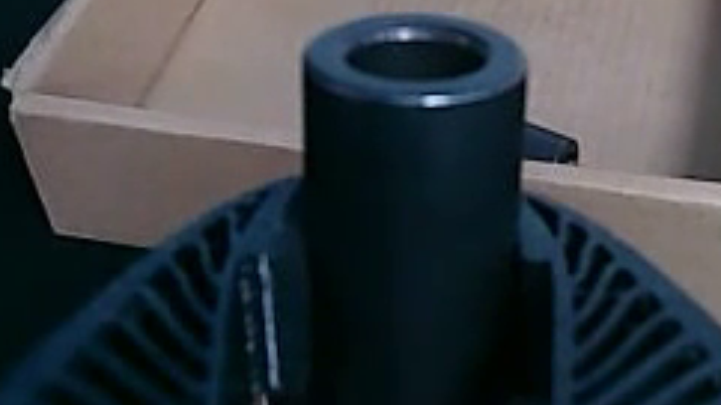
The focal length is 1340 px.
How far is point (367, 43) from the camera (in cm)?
11.9
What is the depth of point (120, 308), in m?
0.108
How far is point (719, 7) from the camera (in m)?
0.359
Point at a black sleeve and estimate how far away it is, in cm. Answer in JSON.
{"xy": [412, 162], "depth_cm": 10.9}
